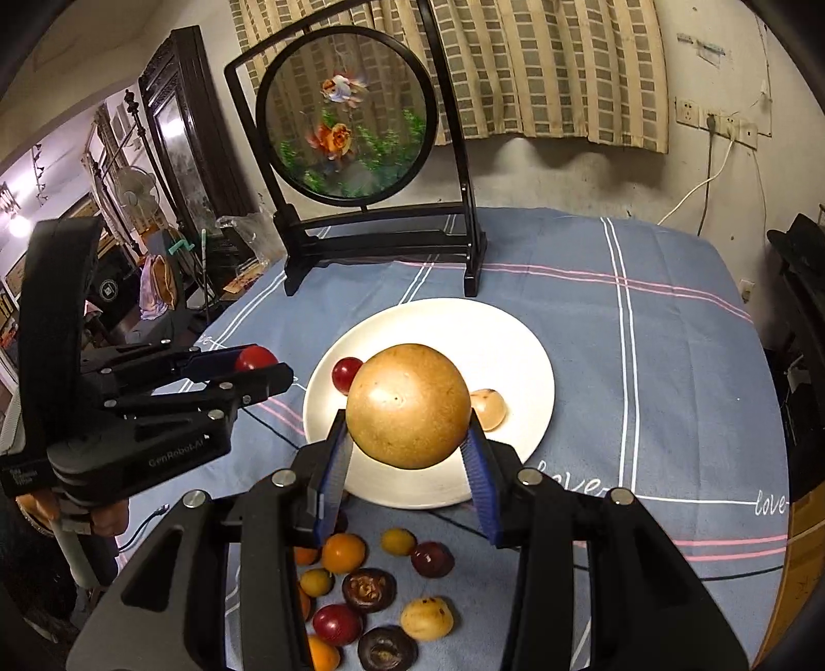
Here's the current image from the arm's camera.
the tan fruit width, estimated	4.3 cm
